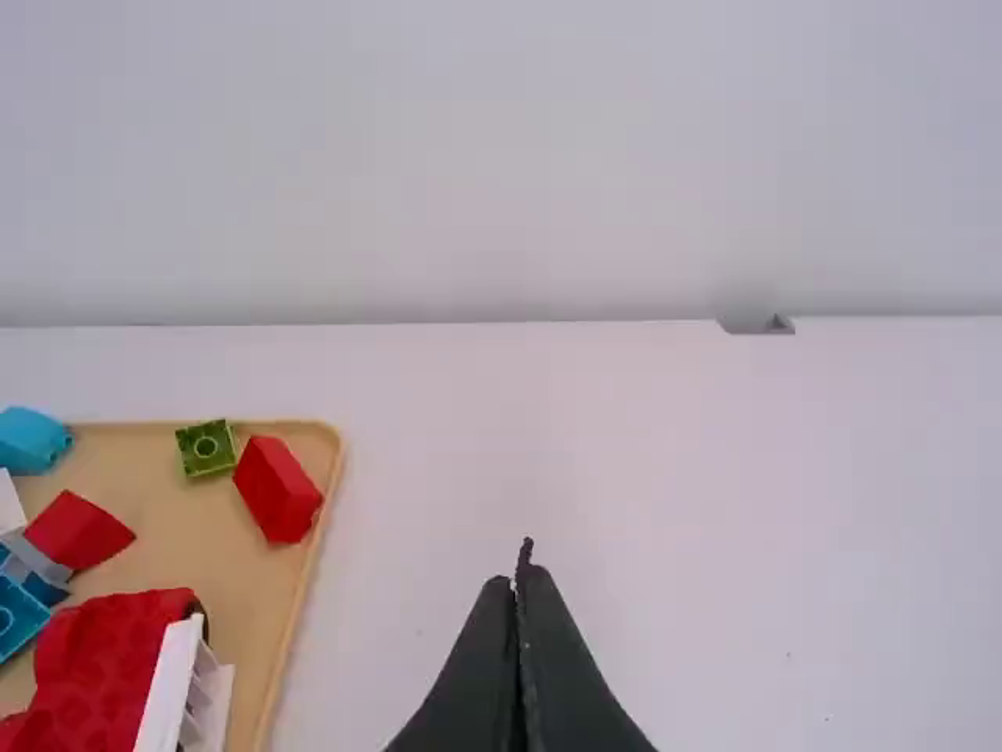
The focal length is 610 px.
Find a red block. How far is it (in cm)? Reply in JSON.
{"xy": [284, 500], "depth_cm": 33.0}
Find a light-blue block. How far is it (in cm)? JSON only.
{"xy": [36, 439], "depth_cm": 38.2}
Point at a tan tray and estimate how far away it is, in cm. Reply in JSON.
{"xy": [199, 541], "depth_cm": 34.0}
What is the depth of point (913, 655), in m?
0.289
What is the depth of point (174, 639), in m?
0.246
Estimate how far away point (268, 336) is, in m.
0.541
